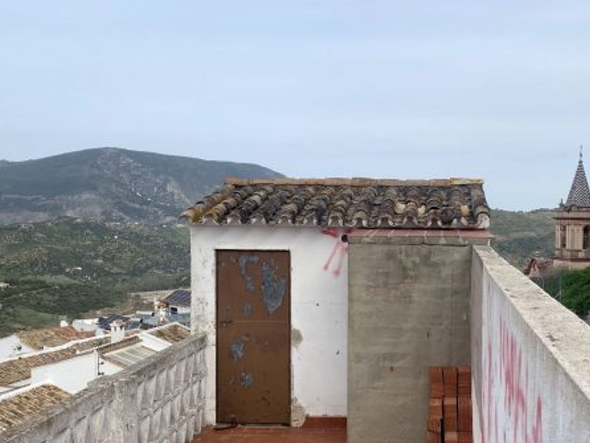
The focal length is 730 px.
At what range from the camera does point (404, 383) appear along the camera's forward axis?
7243mm

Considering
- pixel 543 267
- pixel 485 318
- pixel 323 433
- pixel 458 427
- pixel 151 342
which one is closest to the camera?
pixel 485 318

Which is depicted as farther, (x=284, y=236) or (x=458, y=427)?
(x=284, y=236)

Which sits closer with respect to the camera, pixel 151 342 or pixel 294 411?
pixel 294 411

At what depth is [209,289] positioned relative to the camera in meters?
8.77

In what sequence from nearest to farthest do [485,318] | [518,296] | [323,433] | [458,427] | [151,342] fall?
[518,296]
[485,318]
[458,427]
[323,433]
[151,342]

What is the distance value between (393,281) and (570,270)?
123 ft

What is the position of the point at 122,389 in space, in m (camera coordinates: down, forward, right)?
(1.39, 6.09, -1.43)

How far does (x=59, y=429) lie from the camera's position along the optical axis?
16.4ft

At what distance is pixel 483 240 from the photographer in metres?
7.53

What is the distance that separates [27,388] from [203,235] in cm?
1325

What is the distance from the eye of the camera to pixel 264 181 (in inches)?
414

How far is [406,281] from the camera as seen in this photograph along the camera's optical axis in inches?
289

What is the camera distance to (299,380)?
28.6 ft

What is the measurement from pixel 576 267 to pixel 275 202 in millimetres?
38099

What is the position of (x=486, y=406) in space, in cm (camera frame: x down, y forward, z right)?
(119, 465, 124)

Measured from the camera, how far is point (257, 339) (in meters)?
8.76

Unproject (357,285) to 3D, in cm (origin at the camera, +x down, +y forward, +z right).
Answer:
(65, 737, 64)

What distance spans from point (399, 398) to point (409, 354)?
1.48 ft

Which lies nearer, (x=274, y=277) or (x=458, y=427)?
(x=458, y=427)

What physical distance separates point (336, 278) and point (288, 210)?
102 cm

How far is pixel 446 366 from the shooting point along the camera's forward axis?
7.06m

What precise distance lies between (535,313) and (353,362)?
4456 mm
